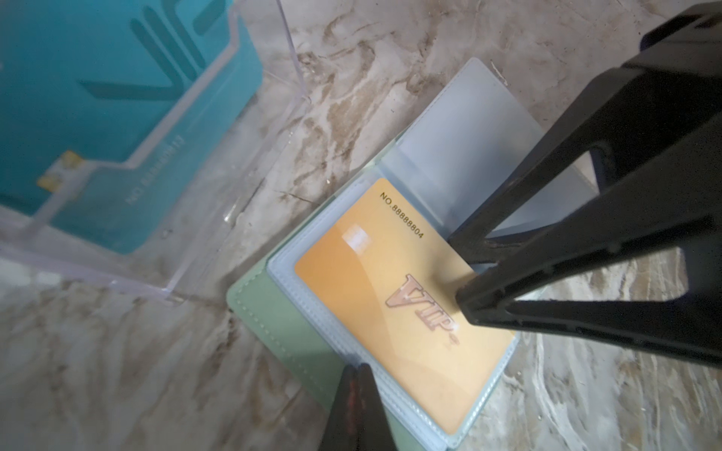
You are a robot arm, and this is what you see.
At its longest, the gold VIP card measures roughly 3.4 in.
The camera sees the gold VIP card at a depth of 4.0 in.
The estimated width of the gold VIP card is 2.1 in.
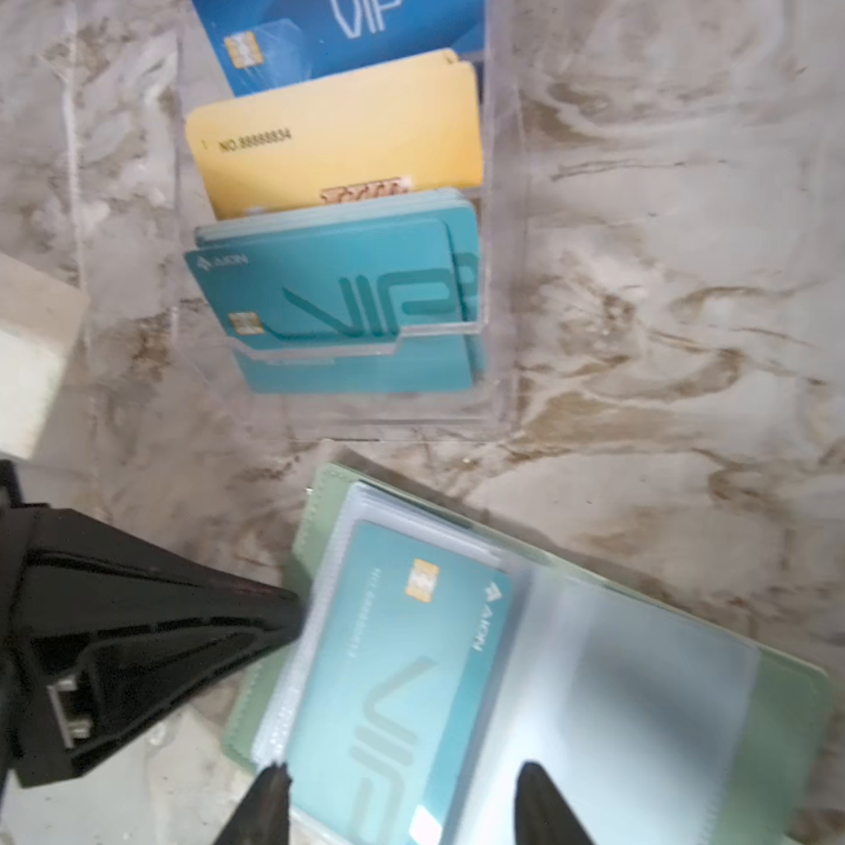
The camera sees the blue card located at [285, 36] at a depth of 6.6 in.
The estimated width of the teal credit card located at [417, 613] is 2.2 in.
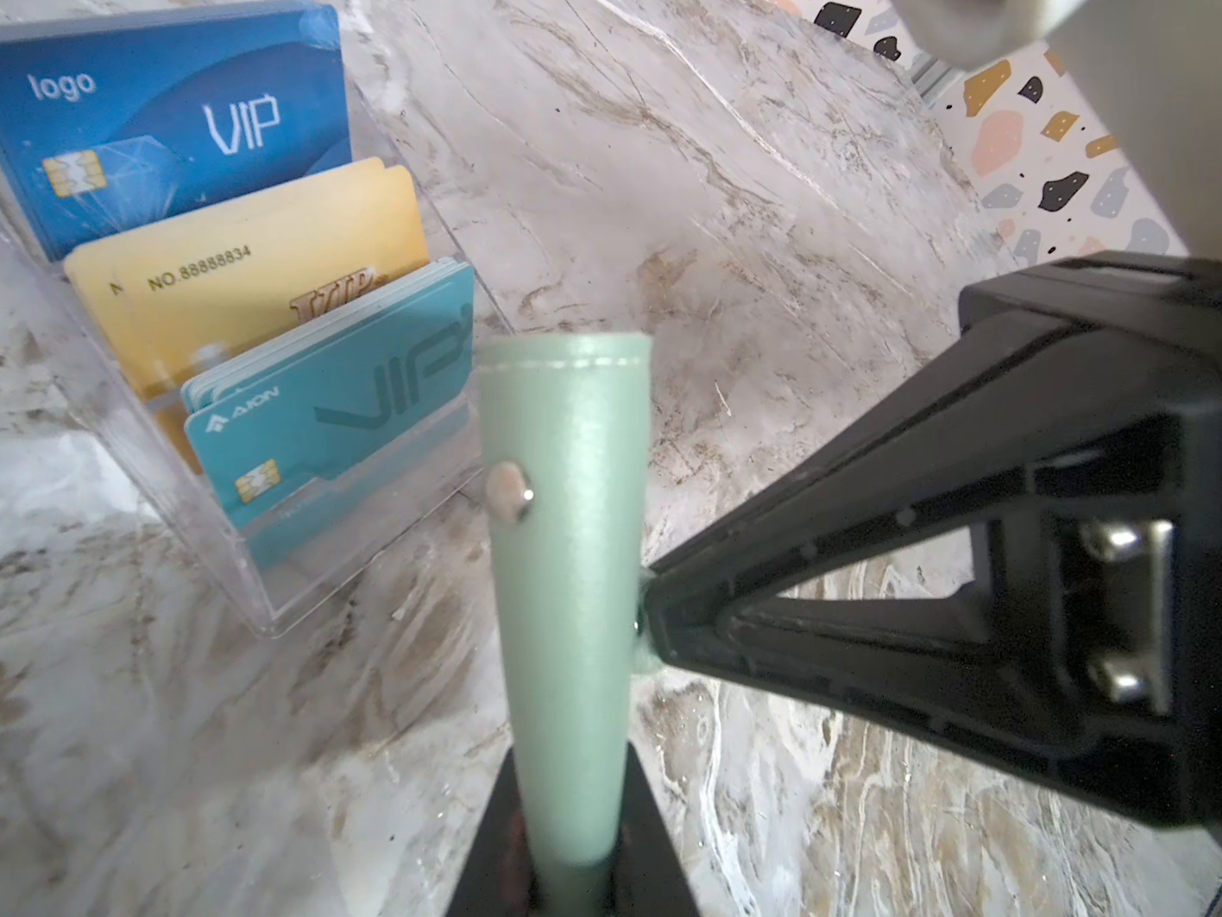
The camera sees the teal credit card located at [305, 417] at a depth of 6.2 in.
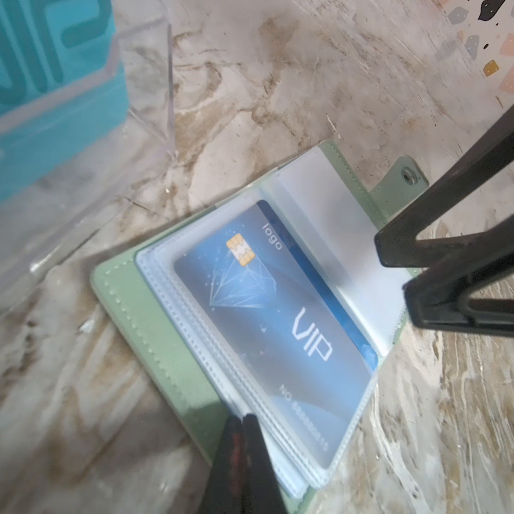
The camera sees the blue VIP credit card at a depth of 4.3 in.
